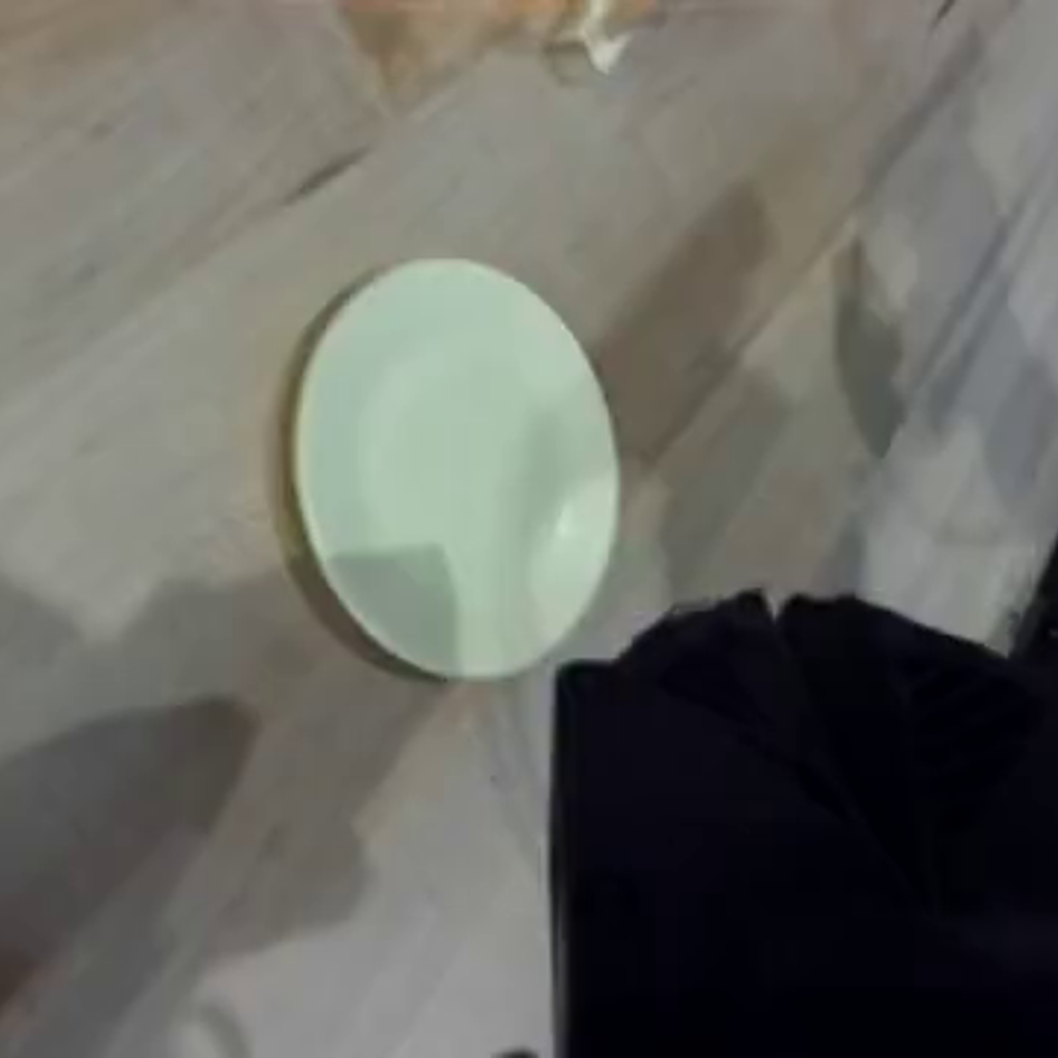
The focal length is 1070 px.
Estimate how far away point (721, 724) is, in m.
0.153
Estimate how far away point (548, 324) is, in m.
0.324
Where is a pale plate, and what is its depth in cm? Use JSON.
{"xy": [456, 442], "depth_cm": 30.1}
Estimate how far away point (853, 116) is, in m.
0.466
